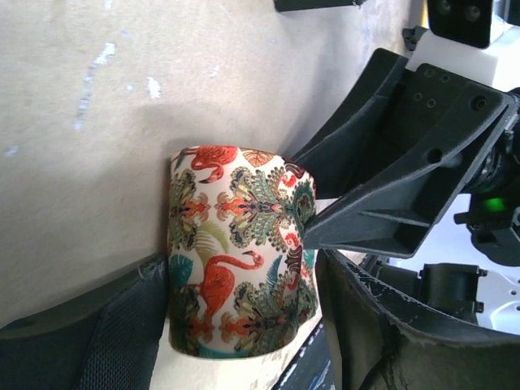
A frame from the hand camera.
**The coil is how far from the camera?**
Around 13.0 cm.

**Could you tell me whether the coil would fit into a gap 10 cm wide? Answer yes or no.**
Yes.

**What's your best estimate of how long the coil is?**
Around 7.7 cm.

